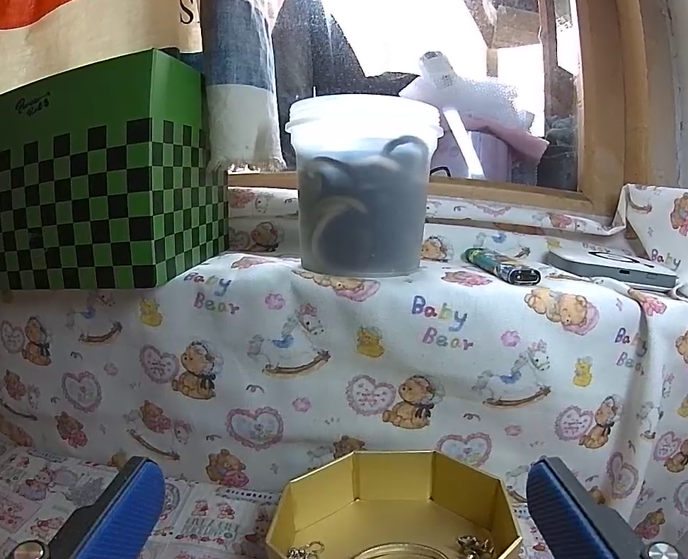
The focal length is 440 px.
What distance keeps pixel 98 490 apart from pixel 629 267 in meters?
0.40

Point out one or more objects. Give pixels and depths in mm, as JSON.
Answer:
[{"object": "small gold charm", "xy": [472, 548], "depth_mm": 191}, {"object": "translucent tub", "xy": [364, 184], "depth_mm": 240}, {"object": "lighter", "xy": [502, 267], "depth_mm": 258}, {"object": "green checkered box", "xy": [85, 191], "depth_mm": 209}]

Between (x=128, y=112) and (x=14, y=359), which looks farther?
(x=14, y=359)

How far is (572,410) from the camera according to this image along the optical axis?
0.23 m

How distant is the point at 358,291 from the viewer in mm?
233

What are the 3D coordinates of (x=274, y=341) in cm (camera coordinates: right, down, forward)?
(-3.9, 3.5, 24.4)

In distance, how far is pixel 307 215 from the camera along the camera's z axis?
0.854ft

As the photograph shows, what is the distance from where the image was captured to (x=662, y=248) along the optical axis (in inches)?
11.19

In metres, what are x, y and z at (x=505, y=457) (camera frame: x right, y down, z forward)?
(0.105, 0.113, 0.249)

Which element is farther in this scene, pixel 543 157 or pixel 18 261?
pixel 543 157

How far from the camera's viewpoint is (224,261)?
0.28 m

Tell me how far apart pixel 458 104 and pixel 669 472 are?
386 millimetres

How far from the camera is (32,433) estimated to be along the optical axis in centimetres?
26.9

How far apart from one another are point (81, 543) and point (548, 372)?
9.40 inches

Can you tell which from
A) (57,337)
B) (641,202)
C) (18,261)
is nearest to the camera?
(18,261)

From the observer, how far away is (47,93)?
196 millimetres

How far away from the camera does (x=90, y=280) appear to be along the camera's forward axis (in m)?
0.22

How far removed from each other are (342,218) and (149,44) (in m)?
0.24
